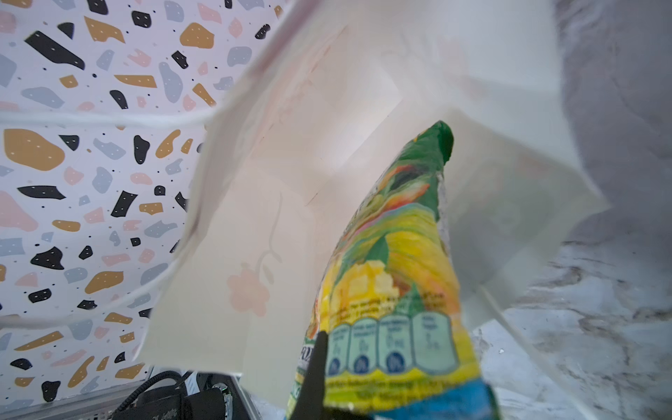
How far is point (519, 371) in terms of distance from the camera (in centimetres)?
18.6

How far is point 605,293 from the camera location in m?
0.169

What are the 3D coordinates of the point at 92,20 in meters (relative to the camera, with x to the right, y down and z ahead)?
(-0.380, -0.280, 0.372)

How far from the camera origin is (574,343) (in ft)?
0.564

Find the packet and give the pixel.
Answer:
[400, 272]

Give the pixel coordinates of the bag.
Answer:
(291,182)

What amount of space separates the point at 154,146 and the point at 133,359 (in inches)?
19.43

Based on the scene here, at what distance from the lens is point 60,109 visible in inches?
14.91

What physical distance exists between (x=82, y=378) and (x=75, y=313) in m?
0.163

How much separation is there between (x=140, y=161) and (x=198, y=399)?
414mm

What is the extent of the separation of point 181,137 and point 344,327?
0.564m

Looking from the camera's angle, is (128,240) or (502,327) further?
(128,240)

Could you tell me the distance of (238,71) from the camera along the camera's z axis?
0.528 m

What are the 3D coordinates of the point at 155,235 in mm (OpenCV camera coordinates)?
(-391, 55, 523)

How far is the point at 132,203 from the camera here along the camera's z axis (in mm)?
478

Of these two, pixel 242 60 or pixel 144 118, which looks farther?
pixel 242 60

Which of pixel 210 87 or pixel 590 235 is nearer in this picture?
pixel 590 235

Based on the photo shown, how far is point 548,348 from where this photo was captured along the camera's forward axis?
0.179 metres

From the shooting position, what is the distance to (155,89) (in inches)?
17.59
